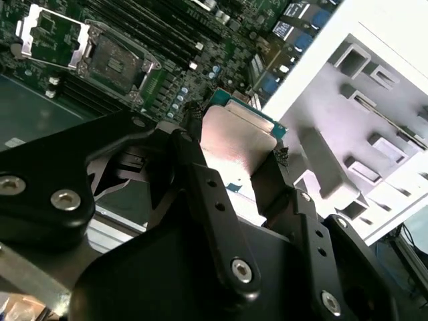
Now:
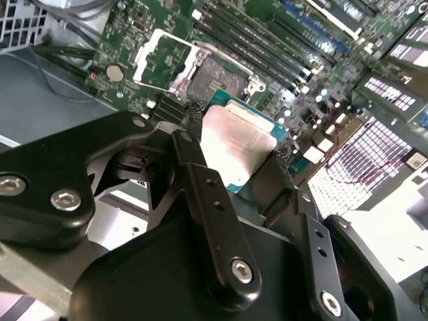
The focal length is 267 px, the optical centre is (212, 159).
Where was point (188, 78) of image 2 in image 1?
[86, 56]
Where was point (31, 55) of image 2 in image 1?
out of view
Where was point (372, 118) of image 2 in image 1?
hidden
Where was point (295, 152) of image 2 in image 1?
hidden
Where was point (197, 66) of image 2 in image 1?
[93, 44]
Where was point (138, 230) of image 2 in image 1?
hidden
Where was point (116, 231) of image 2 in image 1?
hidden
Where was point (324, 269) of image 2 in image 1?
on the gripper
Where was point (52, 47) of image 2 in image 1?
out of view
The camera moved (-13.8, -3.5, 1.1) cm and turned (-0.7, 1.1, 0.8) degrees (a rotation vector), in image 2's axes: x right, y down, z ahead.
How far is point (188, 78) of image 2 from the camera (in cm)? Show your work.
Match in image 1: (86, 56)
Lens distortion: small
With the camera's turn undone = (86, 56) rotated by (0.7, -1.1, -0.8) degrees = (78, 53)
Disparity in x = 78 − 188 = -110 px
Pixels from centre = 78 − 212 = -134 px
Depth = (focal length × move right − pixels from centre × move ahead) ÷ disparity = (267 × (-13.8) − (-134) × 1.1) ÷ (-110) = (-3684.6 − (-147.4)) ÷ (-110) = -3537.2 ÷ (-110) = 32.2 cm
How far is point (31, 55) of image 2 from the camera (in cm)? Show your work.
Match in image 1: out of view, so can't triangulate
Estimated depth ≈ 31.2 cm
